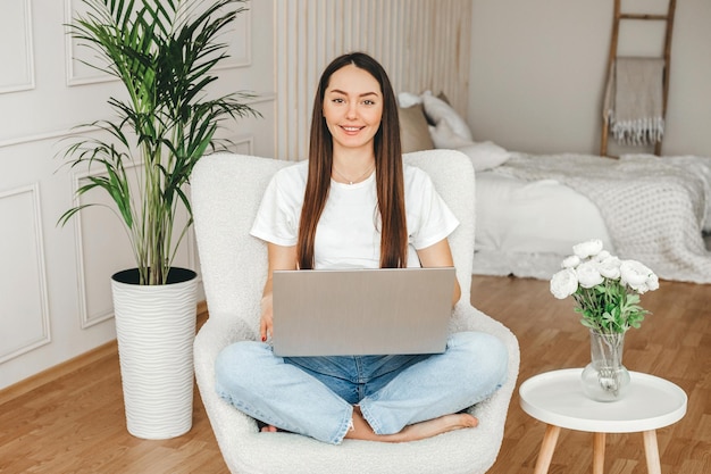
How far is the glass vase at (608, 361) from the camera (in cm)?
204.7
